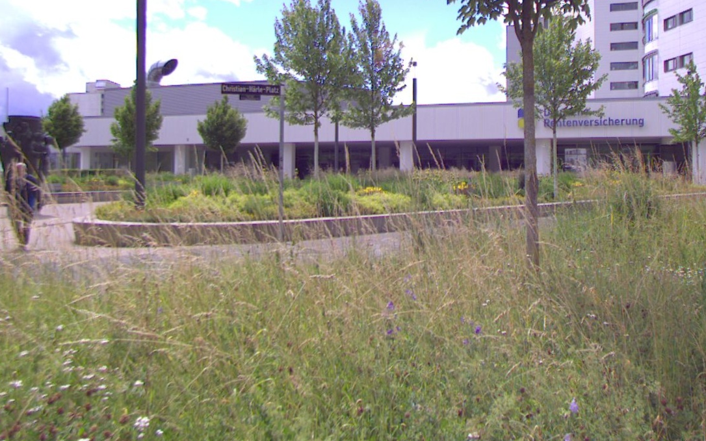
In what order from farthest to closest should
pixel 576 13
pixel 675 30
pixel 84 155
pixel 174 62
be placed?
pixel 174 62, pixel 84 155, pixel 675 30, pixel 576 13

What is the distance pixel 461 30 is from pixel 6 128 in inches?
851

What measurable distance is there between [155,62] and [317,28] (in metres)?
51.3

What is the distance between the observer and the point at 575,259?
656cm

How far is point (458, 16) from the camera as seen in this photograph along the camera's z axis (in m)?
6.06

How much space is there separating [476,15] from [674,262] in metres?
3.37

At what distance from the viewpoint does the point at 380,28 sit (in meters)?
22.9

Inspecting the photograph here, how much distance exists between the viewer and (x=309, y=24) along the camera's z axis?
19.6 meters

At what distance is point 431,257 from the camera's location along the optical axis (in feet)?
22.3

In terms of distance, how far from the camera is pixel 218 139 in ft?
140

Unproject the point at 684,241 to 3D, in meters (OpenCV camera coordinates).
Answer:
(3.52, 0.22, 6.63)

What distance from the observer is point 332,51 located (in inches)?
778

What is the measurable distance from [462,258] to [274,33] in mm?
16454

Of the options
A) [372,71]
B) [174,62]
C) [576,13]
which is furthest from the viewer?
[174,62]

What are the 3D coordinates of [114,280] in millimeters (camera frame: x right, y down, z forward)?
(-2982, 706, 8567)

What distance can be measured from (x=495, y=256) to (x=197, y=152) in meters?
53.8

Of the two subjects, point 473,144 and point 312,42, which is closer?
point 312,42

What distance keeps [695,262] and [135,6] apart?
1208 centimetres

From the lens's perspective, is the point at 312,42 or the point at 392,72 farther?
the point at 392,72

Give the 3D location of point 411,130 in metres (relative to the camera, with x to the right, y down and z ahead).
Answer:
(4.19, -6.09, 44.93)

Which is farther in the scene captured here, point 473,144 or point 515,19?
point 473,144

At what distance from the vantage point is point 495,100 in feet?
140

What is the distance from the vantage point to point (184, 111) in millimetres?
52391
